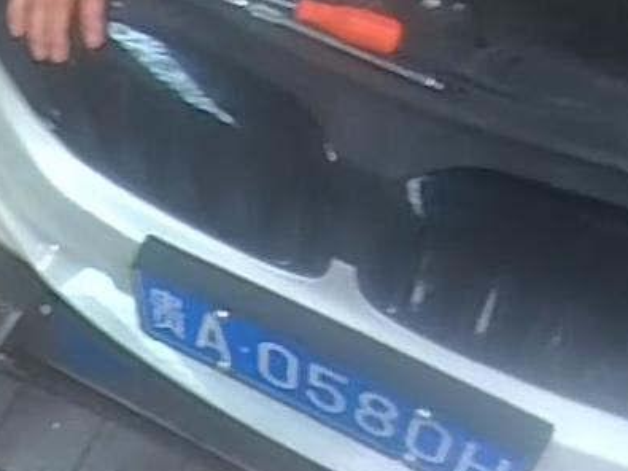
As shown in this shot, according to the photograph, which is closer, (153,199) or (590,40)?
(590,40)

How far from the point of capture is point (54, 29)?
0.914 m

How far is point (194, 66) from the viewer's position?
0.913 m

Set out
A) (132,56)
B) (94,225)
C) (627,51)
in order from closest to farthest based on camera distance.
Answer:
(627,51) < (132,56) < (94,225)

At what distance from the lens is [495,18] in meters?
0.877

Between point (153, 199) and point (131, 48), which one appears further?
point (153, 199)

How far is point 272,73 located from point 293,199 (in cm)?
12.8

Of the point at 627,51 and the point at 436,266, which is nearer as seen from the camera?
the point at 627,51

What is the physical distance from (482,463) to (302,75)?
0.433 meters

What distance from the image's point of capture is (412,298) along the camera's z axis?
3.157 feet

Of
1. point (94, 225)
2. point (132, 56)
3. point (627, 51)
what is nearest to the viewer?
point (627, 51)

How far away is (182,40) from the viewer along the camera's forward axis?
2.966ft

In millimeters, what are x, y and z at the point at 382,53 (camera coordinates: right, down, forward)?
(58, -157, 856)

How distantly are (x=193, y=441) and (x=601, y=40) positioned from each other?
0.967 m

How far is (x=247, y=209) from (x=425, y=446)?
1.001 ft

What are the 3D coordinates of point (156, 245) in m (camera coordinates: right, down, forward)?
(-0.168, 0.011, 1.045)

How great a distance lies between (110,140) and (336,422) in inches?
15.03

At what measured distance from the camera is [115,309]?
125.9 centimetres

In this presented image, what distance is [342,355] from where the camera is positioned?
1.007 meters

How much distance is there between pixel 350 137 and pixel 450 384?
0.878 feet

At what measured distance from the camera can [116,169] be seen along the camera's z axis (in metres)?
1.027

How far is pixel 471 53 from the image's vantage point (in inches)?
34.52

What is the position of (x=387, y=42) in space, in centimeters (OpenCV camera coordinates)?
(6.2, -16.6, 85.4)
